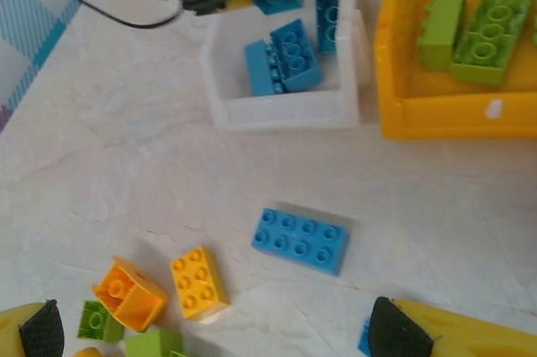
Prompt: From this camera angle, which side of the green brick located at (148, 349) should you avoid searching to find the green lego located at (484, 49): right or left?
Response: Left.

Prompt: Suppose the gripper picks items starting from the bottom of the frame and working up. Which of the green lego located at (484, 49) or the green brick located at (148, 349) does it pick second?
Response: The green lego.

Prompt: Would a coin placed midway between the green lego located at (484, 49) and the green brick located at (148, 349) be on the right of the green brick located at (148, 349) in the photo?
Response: Yes.

